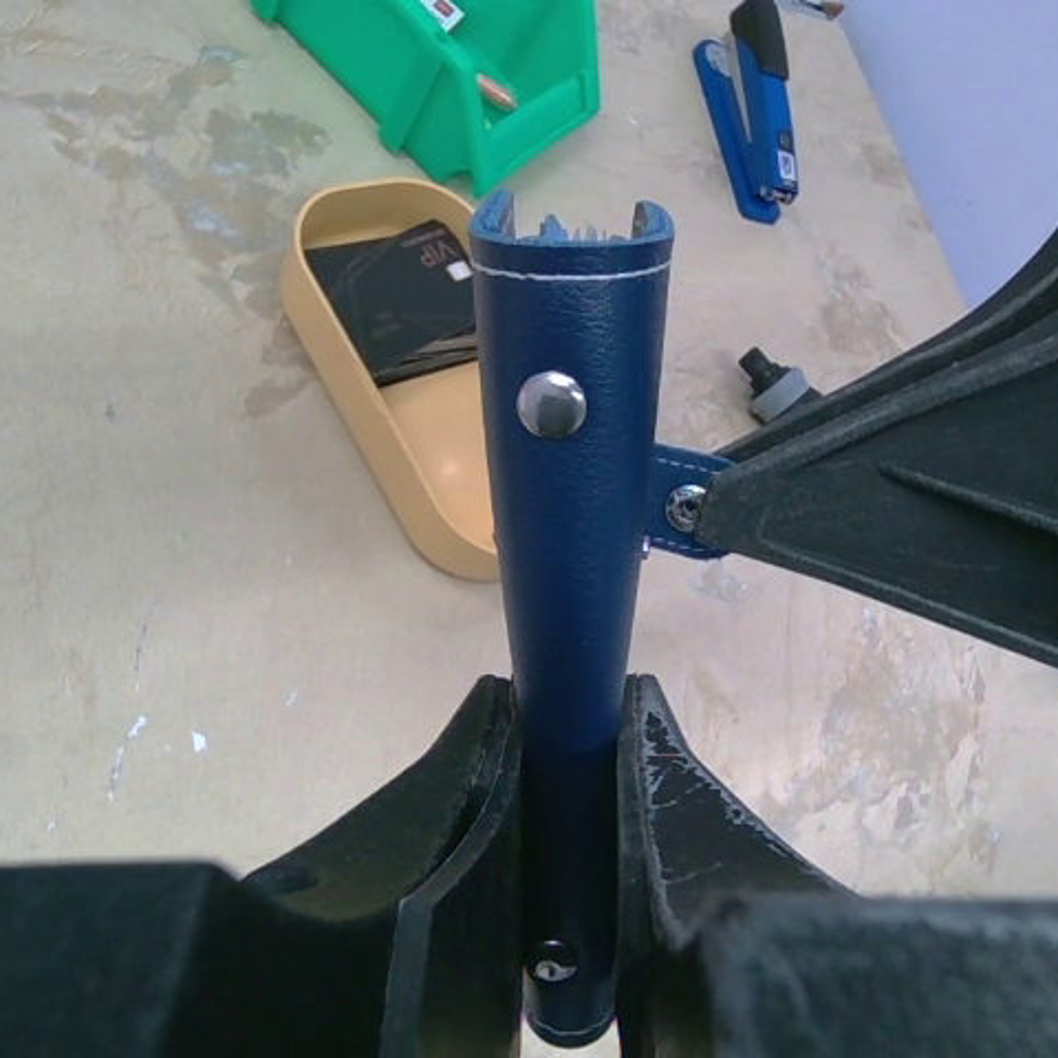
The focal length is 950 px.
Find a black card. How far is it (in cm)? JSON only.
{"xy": [397, 281], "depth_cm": 43.9}
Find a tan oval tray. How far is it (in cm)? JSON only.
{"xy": [417, 402], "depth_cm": 44.7}
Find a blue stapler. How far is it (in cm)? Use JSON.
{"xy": [741, 65], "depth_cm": 64.2}
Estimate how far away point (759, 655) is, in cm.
51.5
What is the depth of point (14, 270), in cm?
37.7
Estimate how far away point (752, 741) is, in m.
0.493
